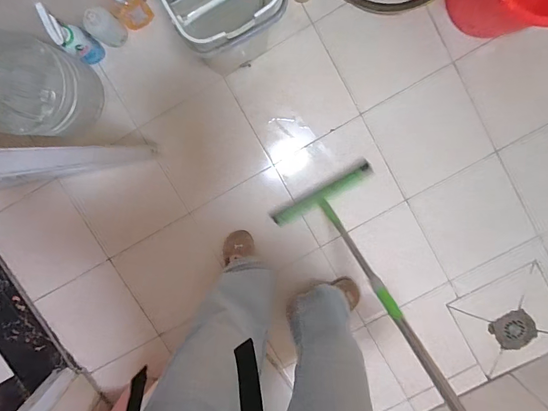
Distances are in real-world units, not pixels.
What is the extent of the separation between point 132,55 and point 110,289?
0.759m

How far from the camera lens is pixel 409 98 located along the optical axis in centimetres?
106.1

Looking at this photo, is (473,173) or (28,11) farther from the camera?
(473,173)

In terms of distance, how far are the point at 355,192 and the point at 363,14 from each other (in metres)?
0.512

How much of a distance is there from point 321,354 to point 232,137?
25.39 inches

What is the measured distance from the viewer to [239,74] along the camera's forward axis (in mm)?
992

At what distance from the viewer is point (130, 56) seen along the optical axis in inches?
38.62

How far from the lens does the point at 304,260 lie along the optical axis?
1.103 metres

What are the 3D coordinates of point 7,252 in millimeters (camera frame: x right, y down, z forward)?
(-854, 148, 1069)

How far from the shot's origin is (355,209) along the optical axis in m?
1.073

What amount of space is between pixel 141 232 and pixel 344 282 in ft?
2.201

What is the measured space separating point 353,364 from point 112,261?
32.90 inches

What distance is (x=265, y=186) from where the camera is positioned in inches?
42.52

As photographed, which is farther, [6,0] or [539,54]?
[539,54]

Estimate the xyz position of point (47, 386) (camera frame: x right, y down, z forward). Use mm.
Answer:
(-697, 554, 1059)

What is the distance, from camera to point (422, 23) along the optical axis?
976 mm

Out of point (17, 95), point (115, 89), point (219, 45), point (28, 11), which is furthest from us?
point (115, 89)

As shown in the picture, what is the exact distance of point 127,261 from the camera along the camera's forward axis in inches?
45.12

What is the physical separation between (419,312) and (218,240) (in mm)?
677

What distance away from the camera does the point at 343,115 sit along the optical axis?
1.036 metres

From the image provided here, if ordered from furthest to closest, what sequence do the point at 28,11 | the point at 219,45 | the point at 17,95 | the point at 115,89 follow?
the point at 115,89
the point at 17,95
the point at 28,11
the point at 219,45

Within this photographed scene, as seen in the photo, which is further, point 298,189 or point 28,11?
point 298,189

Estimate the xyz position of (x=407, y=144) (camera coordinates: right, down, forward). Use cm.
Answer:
(41.2, -19.1, 109.1)
